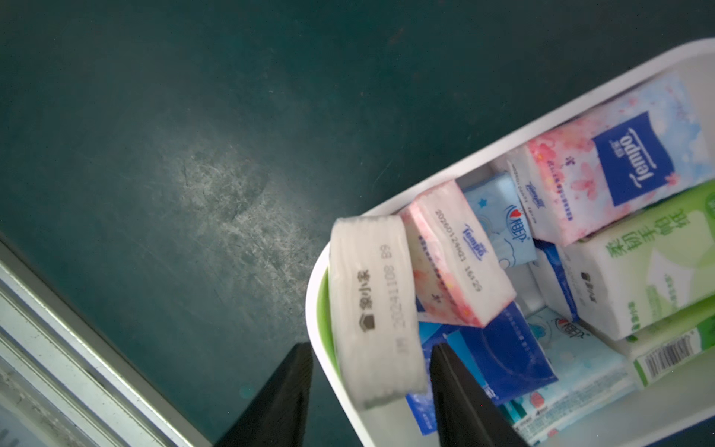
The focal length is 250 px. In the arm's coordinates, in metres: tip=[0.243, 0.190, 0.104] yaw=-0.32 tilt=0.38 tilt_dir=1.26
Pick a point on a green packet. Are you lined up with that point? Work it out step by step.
Green packet: pixel (371, 305)
Going straight down, the gripper lands at: (374, 364)
Offset right in the image ≈ -0.001 m
Offset up in the image ≈ 0.024 m
Image right, in the arm's axes = (cos(yaw), sin(yaw)) = (cos(-0.32), sin(-0.32)) = (0.949, -0.315)
Image up, in the arm's axes = (-sin(yaw), cos(yaw)) = (0.315, 0.949)
Move = offset right · image right + offset up · image up = -0.001 · (0.949, -0.315) + 0.024 · (0.315, 0.949) = (0.007, 0.023) m
Goal = tip + move = (0.243, 0.190) + (0.007, 0.023) = (0.250, 0.213) m
Length of the move = √(0.007² + 0.023²) = 0.024 m
Lined up (within 0.02 m)? 0.024 ≥ 0.02, so no
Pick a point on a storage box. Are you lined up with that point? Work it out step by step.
Storage box: pixel (312, 305)
Going straight down, the gripper lands at: (374, 364)
Offset right in the image ≈ -0.026 m
Offset up in the image ≈ 0.015 m
Image right, in the arm's axes = (cos(yaw), sin(yaw)) = (cos(-0.32), sin(-0.32)) = (0.949, -0.315)
Image up, in the arm's axes = (-sin(yaw), cos(yaw)) = (0.315, 0.949)
Move = offset right · image right + offset up · image up = -0.026 · (0.949, -0.315) + 0.015 · (0.315, 0.949) = (-0.020, 0.022) m
Goal = tip + move = (0.243, 0.190) + (-0.020, 0.022) = (0.223, 0.212) m
Length of the move = √((-0.020)² + 0.022²) = 0.030 m
Lined up (within 0.02 m)? 0.030 ≥ 0.02, so no
